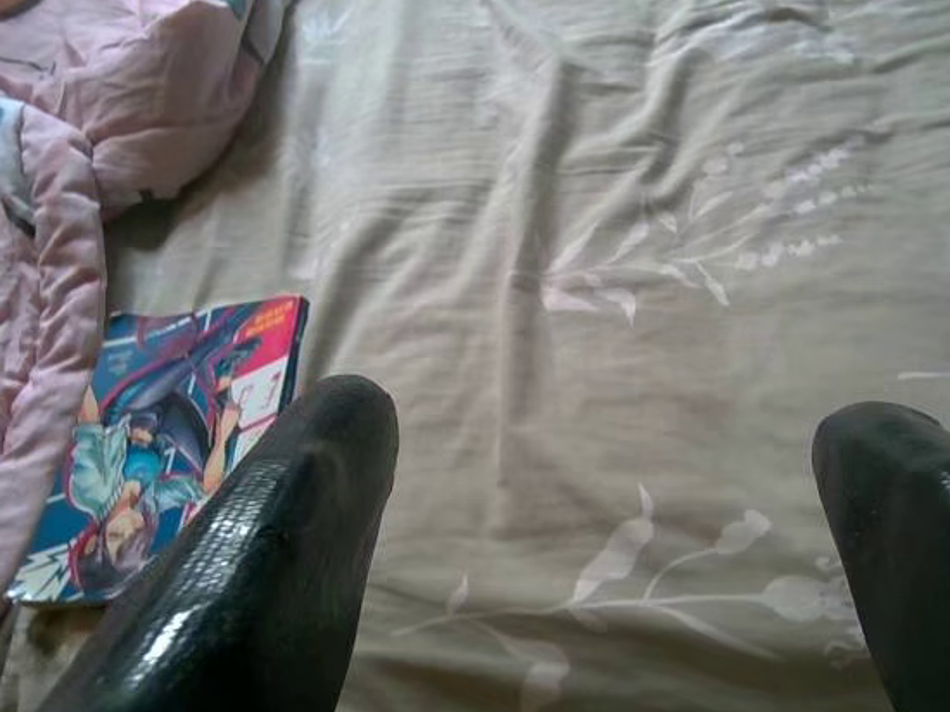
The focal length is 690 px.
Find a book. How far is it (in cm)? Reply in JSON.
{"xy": [164, 415], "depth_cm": 46.3}
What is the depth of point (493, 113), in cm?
55.9
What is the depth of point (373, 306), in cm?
48.1
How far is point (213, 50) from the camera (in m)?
0.560
